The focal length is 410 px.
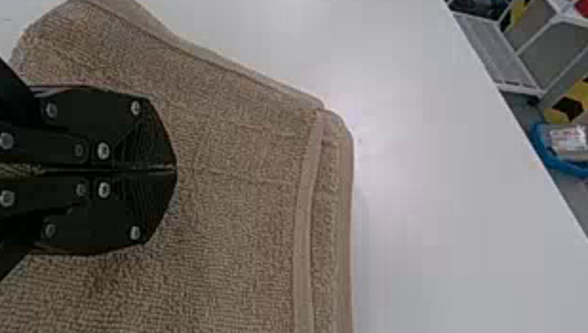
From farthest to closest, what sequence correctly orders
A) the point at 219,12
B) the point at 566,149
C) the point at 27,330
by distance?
the point at 566,149 > the point at 219,12 > the point at 27,330

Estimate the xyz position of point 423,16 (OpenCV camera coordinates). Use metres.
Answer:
(0.147, -0.170, 0.459)

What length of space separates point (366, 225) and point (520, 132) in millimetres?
223

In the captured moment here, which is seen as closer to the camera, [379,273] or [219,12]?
[379,273]

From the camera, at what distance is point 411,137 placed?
1.097 feet

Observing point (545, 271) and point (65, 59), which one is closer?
point (65, 59)

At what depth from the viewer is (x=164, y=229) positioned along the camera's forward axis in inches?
8.44

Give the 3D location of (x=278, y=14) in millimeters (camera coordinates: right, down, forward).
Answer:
(-13, -137, 372)

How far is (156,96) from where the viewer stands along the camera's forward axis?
25.6cm

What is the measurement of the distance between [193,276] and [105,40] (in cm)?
15.2

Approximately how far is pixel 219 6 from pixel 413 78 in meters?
0.185

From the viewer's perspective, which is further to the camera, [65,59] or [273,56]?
[273,56]

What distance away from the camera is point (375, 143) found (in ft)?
1.038

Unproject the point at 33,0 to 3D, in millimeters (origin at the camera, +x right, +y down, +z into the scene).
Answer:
(-176, -112, 287)

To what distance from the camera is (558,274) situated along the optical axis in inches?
11.72

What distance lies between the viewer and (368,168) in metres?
0.299

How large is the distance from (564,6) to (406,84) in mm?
1664

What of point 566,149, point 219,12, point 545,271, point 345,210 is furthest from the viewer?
point 566,149

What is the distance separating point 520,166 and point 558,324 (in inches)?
5.52

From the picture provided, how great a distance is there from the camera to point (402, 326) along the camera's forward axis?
0.775 ft

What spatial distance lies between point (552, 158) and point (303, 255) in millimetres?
1891

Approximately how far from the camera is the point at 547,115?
2003 mm

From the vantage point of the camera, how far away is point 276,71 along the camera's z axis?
0.326m
